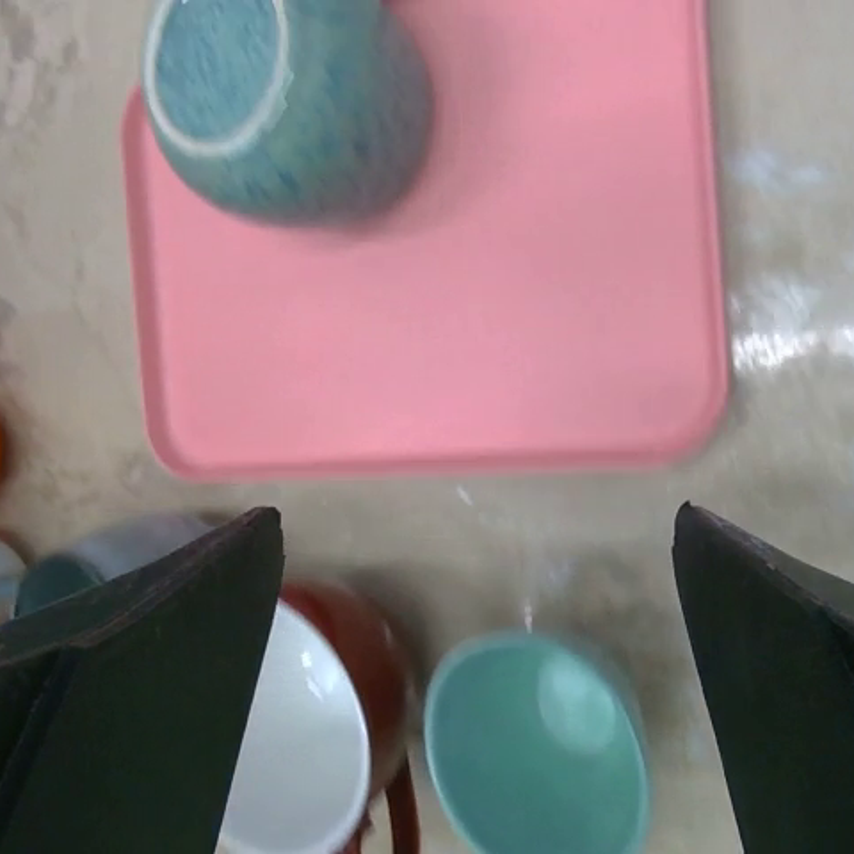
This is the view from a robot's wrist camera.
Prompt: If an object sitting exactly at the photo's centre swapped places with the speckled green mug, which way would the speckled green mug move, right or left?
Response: right

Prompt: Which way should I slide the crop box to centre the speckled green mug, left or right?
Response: left

